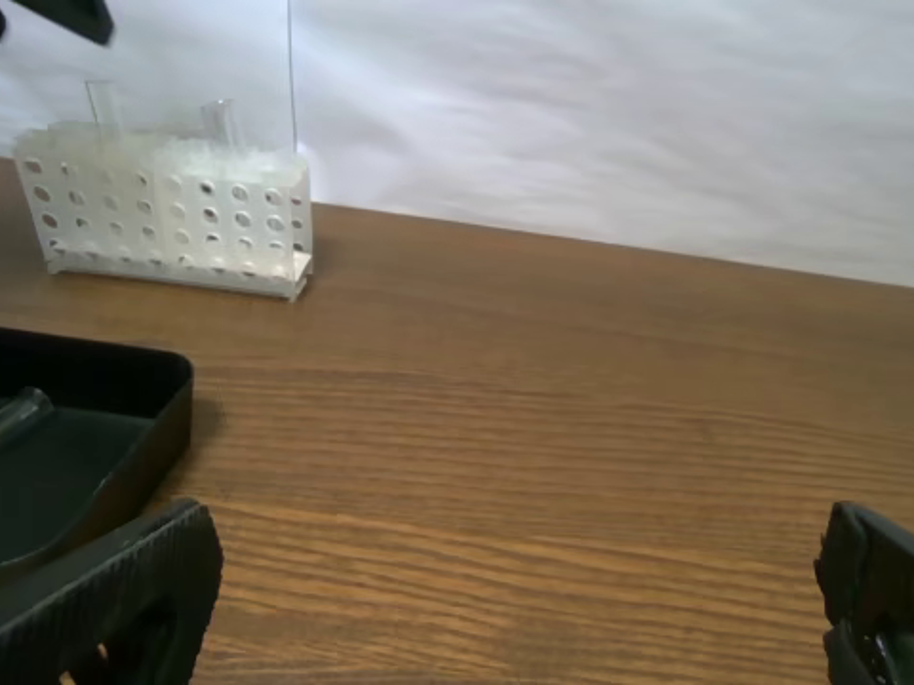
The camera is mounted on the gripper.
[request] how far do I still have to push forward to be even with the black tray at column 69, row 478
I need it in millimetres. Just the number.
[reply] 130
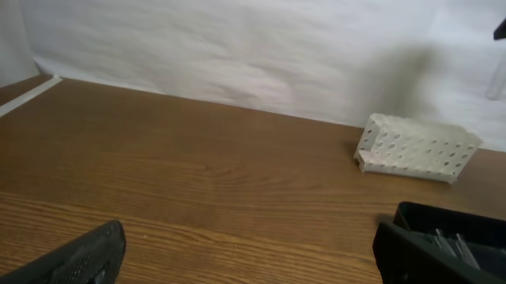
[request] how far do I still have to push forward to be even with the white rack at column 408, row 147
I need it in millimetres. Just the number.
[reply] 327
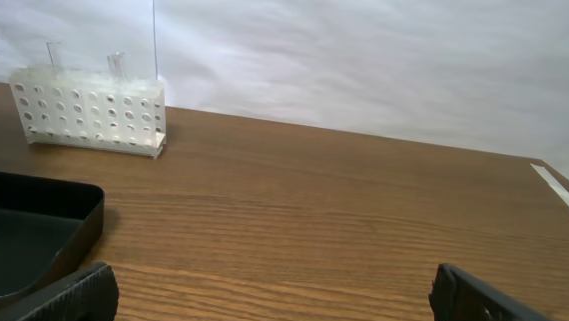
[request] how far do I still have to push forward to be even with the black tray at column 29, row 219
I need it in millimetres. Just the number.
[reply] 166
